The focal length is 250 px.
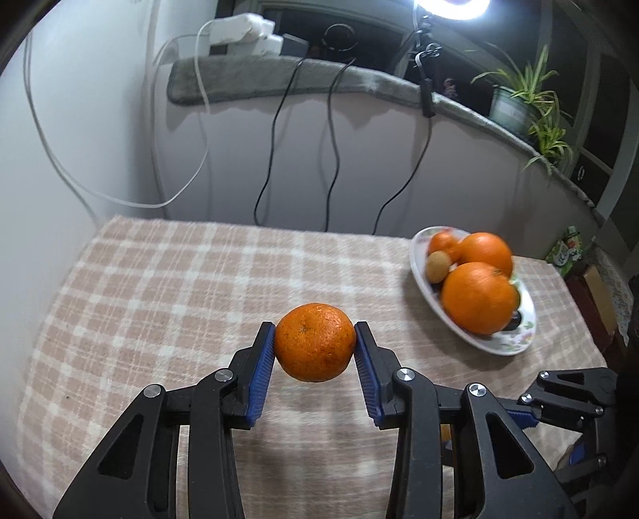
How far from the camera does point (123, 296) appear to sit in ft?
0.565

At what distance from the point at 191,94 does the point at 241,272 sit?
298 mm

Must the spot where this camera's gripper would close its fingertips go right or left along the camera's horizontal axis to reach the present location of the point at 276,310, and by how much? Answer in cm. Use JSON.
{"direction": "left", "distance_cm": 3.0}

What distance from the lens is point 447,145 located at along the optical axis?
0.371m

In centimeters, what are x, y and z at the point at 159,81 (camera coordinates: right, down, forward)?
(-24.8, -29.6, 24.8)

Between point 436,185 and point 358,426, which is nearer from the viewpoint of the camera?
point 358,426

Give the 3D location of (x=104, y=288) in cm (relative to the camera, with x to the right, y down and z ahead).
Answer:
(-20.3, 2.2, 17.1)

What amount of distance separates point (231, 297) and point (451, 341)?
204mm

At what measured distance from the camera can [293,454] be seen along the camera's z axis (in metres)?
0.119

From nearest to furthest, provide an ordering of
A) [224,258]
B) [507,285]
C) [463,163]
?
[507,285] → [224,258] → [463,163]

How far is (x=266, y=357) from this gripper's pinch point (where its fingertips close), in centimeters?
4.0

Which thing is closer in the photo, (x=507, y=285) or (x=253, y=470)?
(x=253, y=470)

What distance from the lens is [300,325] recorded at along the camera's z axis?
0.343ft

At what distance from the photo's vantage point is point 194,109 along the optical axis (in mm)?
301

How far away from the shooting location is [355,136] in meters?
0.365

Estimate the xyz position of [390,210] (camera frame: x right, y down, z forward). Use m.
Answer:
(0.155, -0.112, 0.475)

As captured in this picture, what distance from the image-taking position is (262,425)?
13.0 cm

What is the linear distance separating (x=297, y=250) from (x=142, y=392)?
20.2 centimetres

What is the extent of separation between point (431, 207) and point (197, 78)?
1.645 feet

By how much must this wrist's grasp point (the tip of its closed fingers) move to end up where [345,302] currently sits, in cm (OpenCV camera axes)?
(2.8, -0.2, 8.4)

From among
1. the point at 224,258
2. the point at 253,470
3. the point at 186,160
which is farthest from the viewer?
the point at 186,160

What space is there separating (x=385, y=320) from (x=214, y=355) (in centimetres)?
14.4

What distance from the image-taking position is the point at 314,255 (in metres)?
0.250

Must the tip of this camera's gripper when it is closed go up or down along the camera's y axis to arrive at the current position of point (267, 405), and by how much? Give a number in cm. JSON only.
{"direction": "down", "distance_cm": 5.7}

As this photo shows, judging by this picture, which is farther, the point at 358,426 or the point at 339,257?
the point at 339,257

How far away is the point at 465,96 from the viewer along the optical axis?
0.490 meters

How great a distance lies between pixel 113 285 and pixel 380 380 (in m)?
0.239
